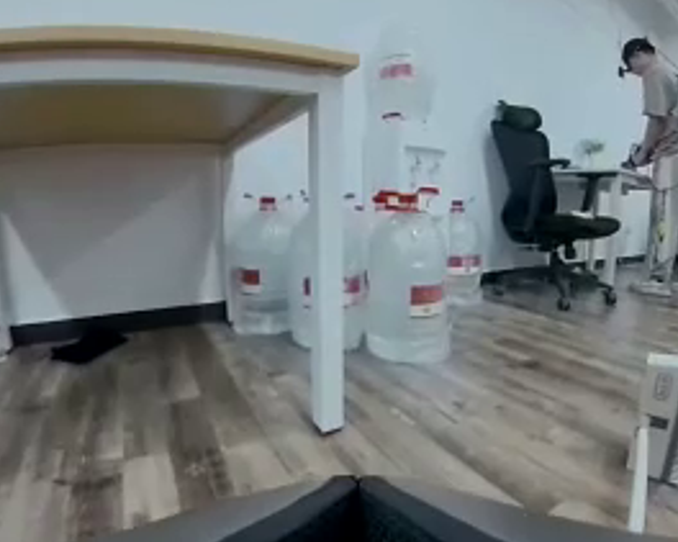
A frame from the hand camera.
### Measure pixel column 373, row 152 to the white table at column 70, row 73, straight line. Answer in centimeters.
134.6

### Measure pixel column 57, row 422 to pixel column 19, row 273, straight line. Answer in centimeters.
71.7

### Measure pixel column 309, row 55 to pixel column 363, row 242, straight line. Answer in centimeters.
67.2

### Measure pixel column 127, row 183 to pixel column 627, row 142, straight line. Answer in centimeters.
386.2

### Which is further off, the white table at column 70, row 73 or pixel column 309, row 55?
pixel column 309, row 55

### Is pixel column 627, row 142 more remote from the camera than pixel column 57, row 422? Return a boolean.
True

